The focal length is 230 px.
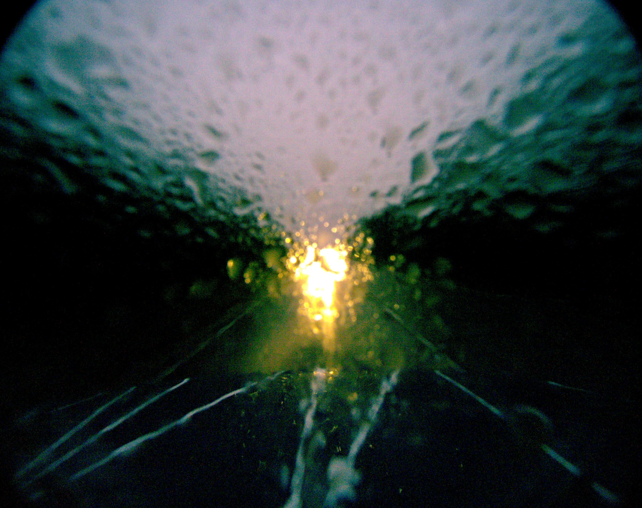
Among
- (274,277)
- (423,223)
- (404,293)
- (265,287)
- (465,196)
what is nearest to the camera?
(404,293)

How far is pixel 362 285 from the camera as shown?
11.5 meters

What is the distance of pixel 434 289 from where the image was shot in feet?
31.6

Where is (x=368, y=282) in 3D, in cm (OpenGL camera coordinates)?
(259, -145, -1273)

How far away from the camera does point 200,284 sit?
1505 cm

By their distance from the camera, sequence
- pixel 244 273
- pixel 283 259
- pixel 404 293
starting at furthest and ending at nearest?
pixel 283 259 → pixel 244 273 → pixel 404 293

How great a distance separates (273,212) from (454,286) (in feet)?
195

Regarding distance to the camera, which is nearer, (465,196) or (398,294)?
(398,294)

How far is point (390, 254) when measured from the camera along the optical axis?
33391mm

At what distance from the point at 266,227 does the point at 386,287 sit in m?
38.6

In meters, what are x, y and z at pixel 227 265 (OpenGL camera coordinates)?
(-7.03, -0.68, -16.76)

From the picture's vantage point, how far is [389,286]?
11.1 m

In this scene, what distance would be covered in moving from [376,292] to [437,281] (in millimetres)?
4581

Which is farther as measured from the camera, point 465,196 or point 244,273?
point 244,273

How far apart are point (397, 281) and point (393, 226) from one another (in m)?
28.6

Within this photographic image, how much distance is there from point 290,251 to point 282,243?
4.74 meters

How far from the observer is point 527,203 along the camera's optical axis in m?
12.1

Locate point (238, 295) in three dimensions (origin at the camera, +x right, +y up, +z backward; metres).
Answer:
(-3.49, -1.62, -9.34)

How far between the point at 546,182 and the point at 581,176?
192 centimetres

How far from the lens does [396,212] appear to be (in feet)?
117

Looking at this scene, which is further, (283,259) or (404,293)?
(283,259)

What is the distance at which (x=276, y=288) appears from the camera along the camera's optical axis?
460 inches

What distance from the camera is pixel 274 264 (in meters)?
34.6
